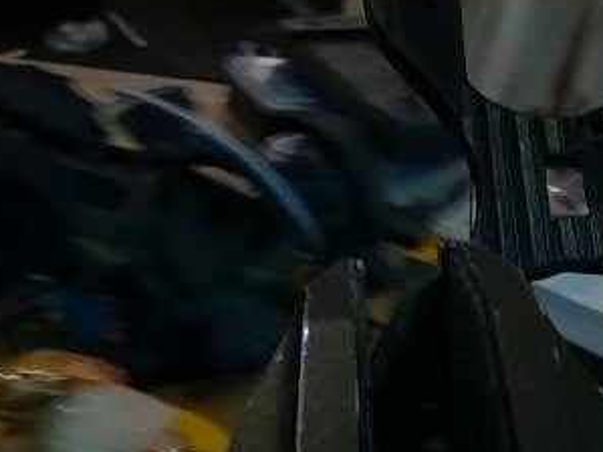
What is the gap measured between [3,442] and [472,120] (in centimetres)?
18.2

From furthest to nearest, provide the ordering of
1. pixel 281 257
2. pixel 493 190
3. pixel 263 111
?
pixel 263 111 → pixel 281 257 → pixel 493 190

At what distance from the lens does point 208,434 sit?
26.3 cm

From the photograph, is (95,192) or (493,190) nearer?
(493,190)

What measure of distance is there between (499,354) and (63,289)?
0.336m

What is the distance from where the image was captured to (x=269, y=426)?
7.8 centimetres

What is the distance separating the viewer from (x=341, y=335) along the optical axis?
0.283 ft

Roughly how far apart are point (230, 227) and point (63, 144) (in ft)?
0.275

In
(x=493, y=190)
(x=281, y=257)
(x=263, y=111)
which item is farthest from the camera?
(x=263, y=111)

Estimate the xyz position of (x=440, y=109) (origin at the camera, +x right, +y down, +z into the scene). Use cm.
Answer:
(2.5, -2.1, 14.8)

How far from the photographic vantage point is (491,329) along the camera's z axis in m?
0.085

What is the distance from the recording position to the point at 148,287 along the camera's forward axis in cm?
34.7

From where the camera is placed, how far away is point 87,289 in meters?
0.384

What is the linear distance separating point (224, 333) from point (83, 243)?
0.235 ft

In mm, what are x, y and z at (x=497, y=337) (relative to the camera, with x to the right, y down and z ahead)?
(20, 11, 84)

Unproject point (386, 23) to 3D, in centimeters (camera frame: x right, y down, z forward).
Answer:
(1.5, -3.7, 14.6)

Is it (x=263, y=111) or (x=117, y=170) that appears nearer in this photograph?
(x=117, y=170)

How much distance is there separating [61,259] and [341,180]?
5.24 inches

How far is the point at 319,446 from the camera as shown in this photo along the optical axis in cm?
7.3

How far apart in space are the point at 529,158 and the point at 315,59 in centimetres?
45.9

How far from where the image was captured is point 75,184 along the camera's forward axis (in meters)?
0.359

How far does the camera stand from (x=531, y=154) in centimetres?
15.0
